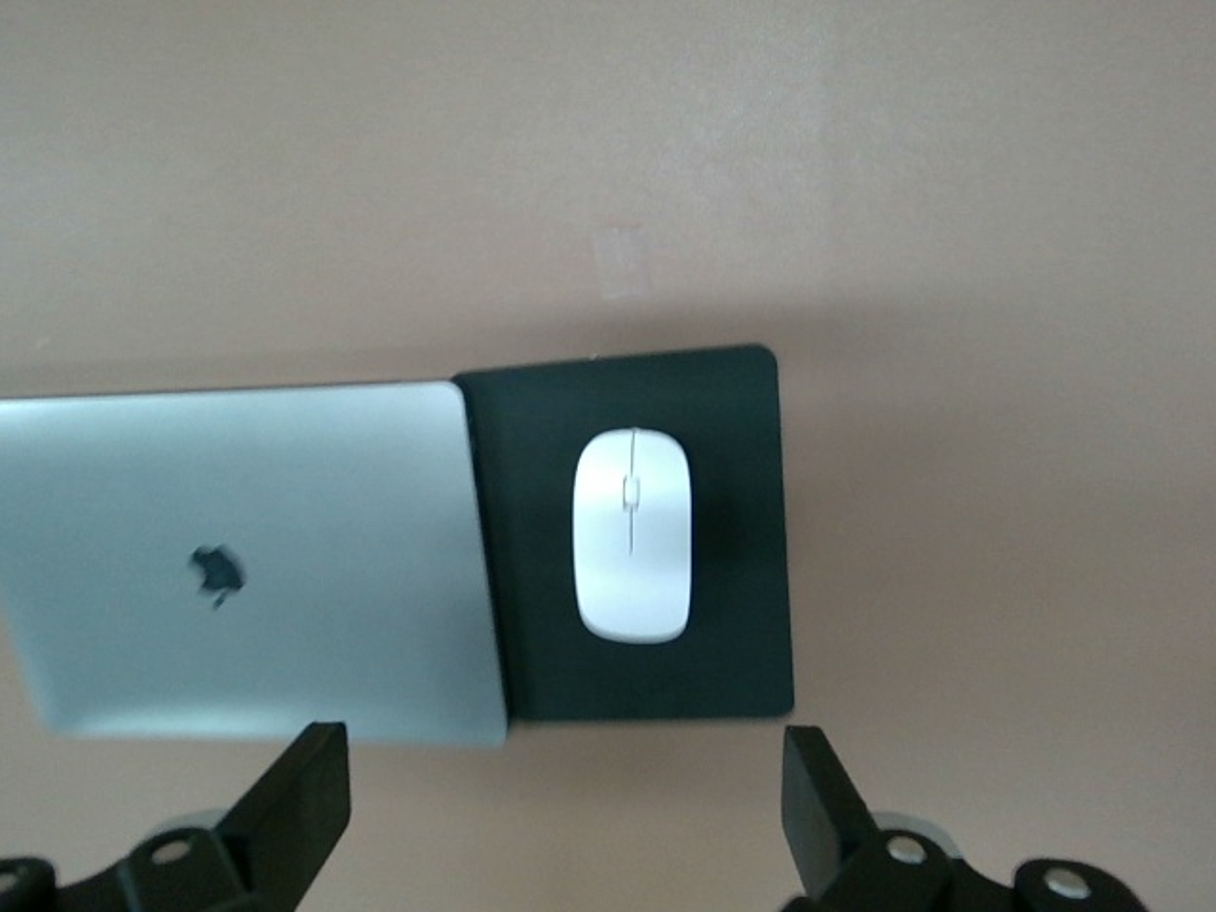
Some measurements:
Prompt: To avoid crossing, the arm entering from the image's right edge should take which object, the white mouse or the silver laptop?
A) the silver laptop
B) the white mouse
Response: B

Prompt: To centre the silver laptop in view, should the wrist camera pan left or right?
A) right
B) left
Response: B

